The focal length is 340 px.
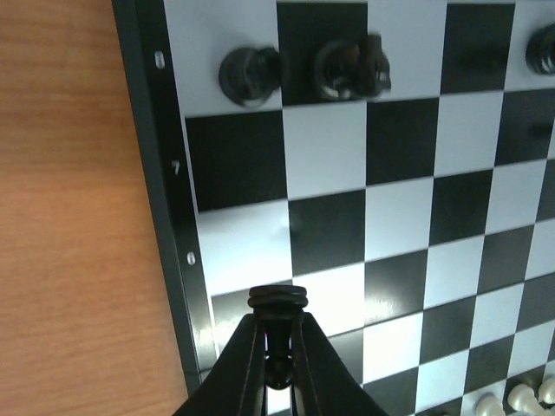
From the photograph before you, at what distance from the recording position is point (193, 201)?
112mm

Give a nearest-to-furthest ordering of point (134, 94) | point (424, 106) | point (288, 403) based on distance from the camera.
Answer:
point (134, 94)
point (424, 106)
point (288, 403)

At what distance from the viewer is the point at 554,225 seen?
169 millimetres

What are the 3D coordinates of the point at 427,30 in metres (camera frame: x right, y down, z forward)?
(0.054, -0.063, 0.119)

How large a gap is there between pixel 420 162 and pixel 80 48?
12.5 centimetres

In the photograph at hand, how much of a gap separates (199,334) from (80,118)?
85mm

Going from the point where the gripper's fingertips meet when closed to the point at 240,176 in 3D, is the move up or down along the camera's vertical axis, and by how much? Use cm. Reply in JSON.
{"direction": "up", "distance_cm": 4.6}

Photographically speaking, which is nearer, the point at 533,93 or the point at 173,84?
the point at 173,84

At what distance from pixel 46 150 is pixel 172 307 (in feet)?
0.22

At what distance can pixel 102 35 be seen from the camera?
10.5 centimetres

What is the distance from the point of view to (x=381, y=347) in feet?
0.51

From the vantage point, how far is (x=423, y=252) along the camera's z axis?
148 millimetres

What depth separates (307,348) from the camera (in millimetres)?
70

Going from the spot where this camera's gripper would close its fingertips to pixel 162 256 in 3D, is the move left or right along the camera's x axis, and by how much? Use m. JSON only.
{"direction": "left", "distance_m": 0.039}

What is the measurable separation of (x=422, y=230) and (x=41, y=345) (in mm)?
158

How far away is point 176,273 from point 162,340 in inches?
1.64

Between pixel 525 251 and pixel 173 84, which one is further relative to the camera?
pixel 525 251

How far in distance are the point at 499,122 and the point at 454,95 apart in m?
0.03

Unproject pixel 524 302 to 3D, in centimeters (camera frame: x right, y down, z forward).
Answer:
(13.3, 5.0, 17.9)

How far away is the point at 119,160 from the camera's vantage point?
116 mm

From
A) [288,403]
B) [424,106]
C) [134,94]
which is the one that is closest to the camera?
[134,94]

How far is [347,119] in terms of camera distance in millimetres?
119

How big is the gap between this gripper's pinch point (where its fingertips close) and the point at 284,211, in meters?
0.04

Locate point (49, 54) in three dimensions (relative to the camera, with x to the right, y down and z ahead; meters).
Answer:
(-0.068, -0.047, 0.102)

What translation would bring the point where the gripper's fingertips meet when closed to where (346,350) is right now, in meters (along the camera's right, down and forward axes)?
(0.031, 0.028, 0.055)

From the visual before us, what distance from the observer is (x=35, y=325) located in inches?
4.86

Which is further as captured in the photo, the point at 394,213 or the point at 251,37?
the point at 394,213
